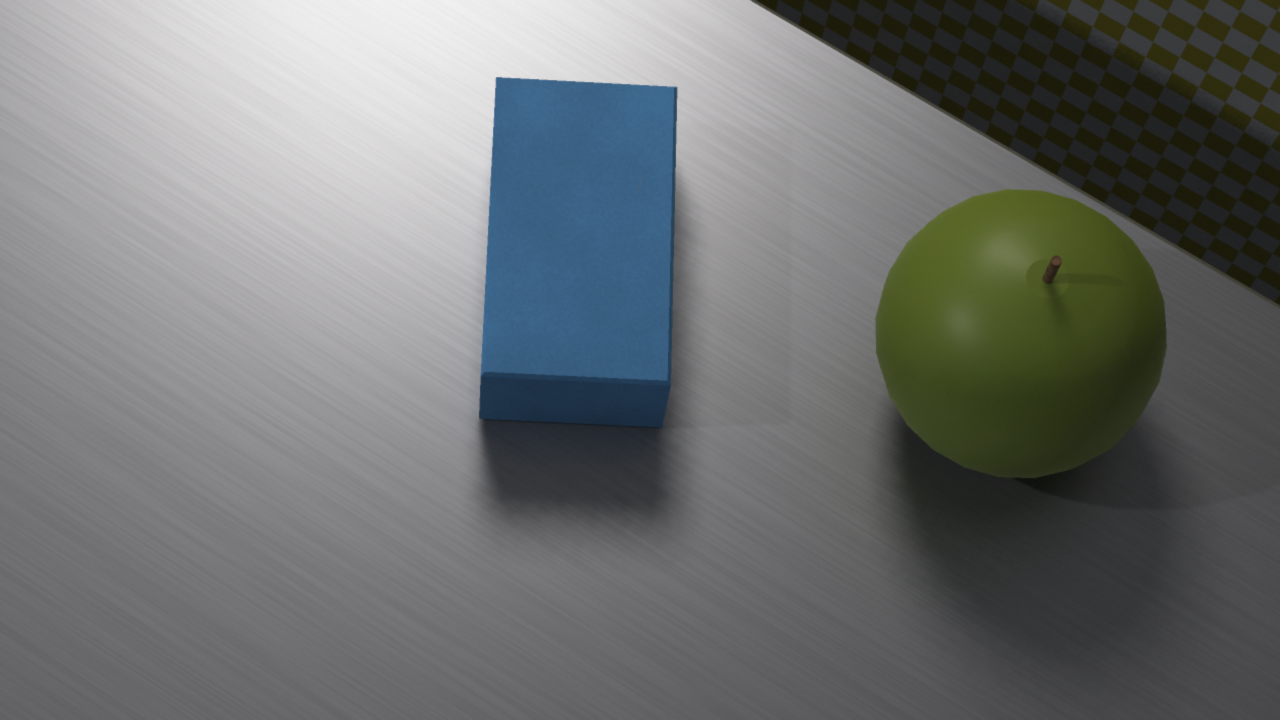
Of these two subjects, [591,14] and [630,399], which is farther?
[591,14]

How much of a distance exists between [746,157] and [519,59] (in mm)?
65

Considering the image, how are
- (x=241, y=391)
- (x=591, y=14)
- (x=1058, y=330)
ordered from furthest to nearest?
(x=591, y=14) > (x=241, y=391) > (x=1058, y=330)

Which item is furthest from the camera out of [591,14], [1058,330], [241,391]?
[591,14]

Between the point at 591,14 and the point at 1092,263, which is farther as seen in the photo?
the point at 591,14

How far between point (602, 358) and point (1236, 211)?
1.994ft

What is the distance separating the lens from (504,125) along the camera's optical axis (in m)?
0.673

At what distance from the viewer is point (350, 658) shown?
25.55 inches

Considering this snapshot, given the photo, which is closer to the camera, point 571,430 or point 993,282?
point 993,282

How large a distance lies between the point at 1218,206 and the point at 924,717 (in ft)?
1.951

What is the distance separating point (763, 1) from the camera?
127.4cm

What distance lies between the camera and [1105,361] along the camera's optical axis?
62.8cm

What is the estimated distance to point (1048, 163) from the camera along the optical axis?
1248 millimetres

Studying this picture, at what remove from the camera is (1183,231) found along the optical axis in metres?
1.230

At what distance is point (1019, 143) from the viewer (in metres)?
1.248

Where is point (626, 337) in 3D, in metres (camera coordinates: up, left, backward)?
(0.005, 0.003, -0.654)

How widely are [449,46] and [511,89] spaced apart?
0.043m

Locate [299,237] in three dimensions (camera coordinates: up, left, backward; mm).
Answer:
(31, 86, -690)

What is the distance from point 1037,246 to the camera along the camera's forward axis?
63.3 cm

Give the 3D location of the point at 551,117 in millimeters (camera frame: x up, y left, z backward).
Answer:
(60, 22, -675)

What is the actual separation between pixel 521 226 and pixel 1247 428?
0.190m

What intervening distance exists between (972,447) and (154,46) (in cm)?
23.7

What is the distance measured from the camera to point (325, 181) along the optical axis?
69.6 centimetres
